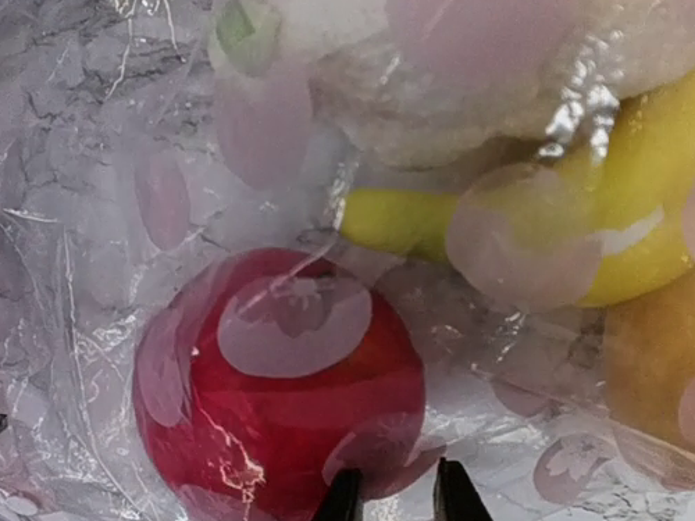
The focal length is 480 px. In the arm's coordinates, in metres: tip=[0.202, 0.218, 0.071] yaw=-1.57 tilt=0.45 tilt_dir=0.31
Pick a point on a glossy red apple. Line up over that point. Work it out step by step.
Glossy red apple: at (278, 371)
Where the gripper would land: (397, 482)
Offset right in the image ≈ -0.021 m
Offset up in the image ≈ 0.027 m
Image right, in the arm's axes = (cos(yaw), sin(yaw)) = (cos(-1.57), sin(-1.57)) = (0.001, -1.000)
Image up, in the arm's axes = (-sin(yaw), cos(yaw)) = (1.000, 0.001)
Move = offset right · image right + offset up · image up = -0.021 · (0.001, -1.000) + 0.027 · (1.000, 0.001) = (0.027, 0.021) m
Goal = tip + move = (0.202, 0.218) + (0.027, 0.021) = (0.229, 0.239) m
Length of the move = √(0.027² + 0.021²) = 0.034 m
Already lined up (within 0.02 m)? 0.034 ≥ 0.02, so no
